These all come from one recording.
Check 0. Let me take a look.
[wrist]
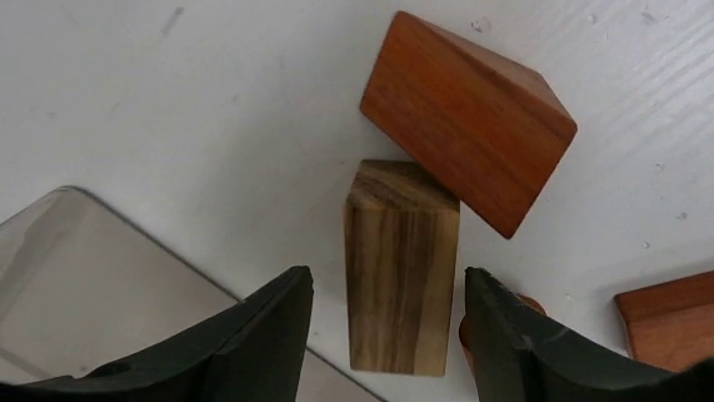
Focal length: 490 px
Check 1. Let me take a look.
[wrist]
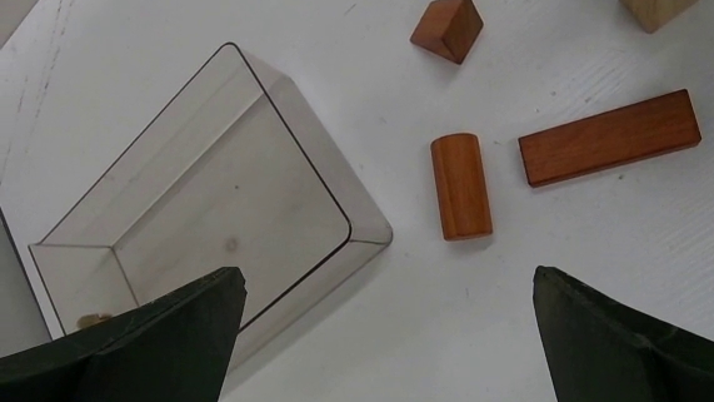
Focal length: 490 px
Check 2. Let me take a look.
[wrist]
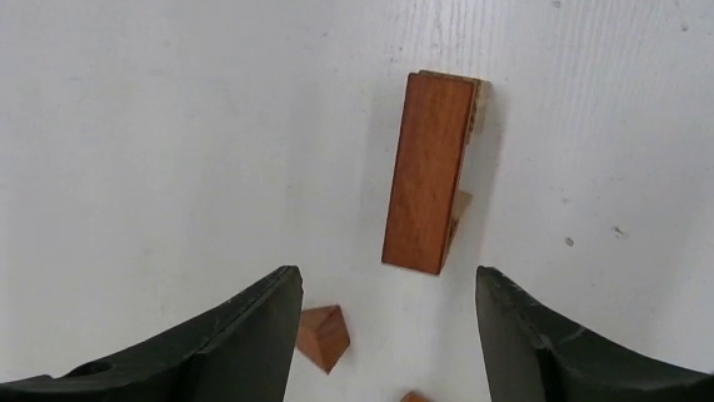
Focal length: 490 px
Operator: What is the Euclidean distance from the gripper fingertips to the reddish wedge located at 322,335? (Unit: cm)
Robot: Measured from the fingertips, the reddish wedge located at 322,335 is 17.0cm away.
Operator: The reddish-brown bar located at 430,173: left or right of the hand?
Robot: Measured against the claw, the reddish-brown bar located at 430,173 lies right.
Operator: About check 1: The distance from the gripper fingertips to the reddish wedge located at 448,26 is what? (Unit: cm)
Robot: The Euclidean distance from the gripper fingertips to the reddish wedge located at 448,26 is 18.4cm.
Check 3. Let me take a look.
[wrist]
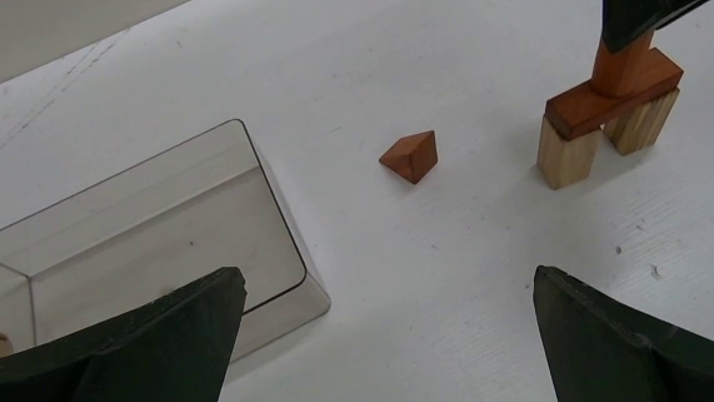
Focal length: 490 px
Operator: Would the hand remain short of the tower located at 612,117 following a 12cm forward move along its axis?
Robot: Yes
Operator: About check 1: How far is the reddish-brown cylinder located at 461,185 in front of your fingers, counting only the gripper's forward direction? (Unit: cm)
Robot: The fingertips would draw level with the reddish-brown cylinder located at 461,185 after a forward move of 11.2cm.
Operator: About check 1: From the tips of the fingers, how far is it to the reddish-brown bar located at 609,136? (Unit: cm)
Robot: The reddish-brown bar located at 609,136 is located 17.4cm from the end effector's fingertips.
